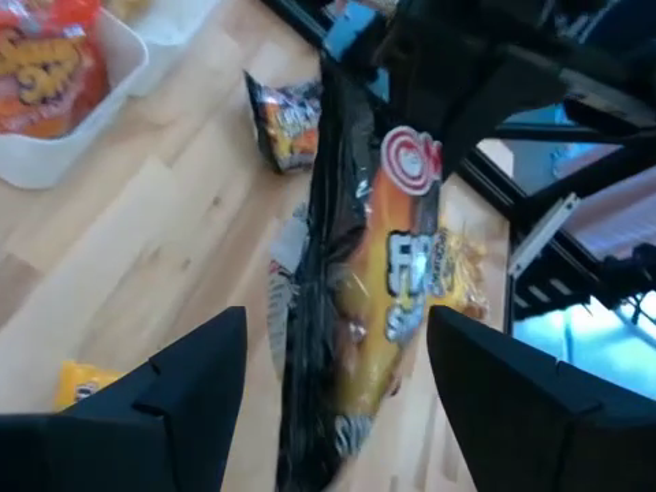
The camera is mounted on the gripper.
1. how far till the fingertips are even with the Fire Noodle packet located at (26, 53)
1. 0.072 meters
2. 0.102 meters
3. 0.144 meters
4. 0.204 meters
4. 0.204 meters
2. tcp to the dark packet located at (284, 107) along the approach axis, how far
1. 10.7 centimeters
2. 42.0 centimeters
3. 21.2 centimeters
2. 42.0 centimeters
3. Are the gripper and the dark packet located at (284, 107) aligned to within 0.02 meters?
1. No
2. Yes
1. No
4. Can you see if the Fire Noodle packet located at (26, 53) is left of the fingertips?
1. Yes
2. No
1. Yes
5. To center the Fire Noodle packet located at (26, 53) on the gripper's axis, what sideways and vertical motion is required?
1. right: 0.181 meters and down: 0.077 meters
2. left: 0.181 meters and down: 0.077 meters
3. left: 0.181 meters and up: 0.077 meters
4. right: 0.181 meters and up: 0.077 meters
3. left: 0.181 meters and up: 0.077 meters
